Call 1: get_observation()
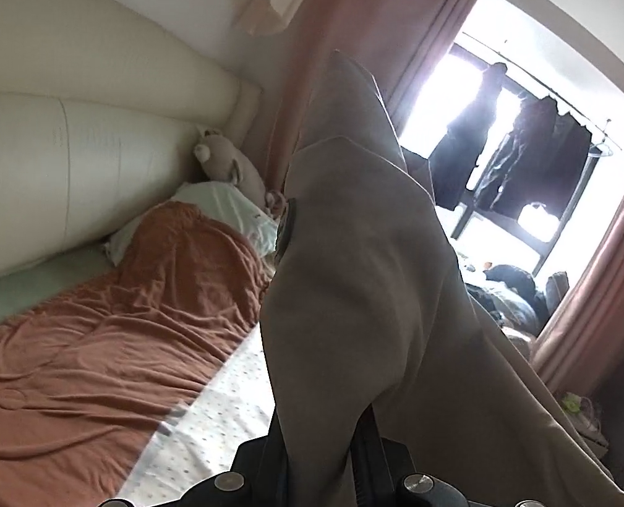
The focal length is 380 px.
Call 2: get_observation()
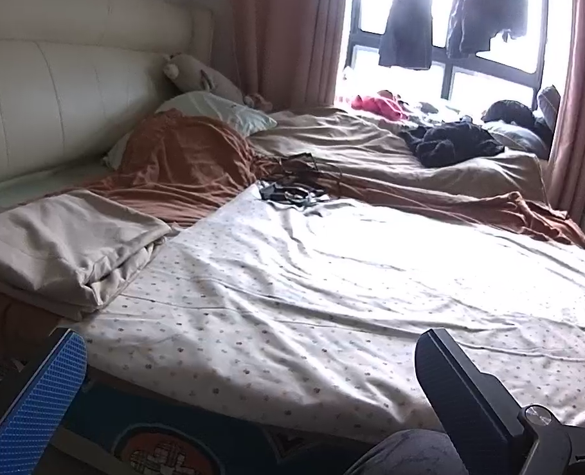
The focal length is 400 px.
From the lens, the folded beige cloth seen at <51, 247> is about 1.6ft away.
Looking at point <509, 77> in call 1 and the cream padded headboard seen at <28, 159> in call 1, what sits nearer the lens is the cream padded headboard seen at <28, 159> in call 1.
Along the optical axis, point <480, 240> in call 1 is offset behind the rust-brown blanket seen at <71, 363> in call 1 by 7.2ft.
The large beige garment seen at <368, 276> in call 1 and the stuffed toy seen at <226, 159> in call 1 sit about 4.4ft from each other.
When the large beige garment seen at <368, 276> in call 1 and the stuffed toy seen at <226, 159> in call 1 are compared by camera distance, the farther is the stuffed toy.
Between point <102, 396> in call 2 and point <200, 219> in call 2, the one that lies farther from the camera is point <200, 219> in call 2.
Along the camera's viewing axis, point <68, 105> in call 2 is 3.1ft out.
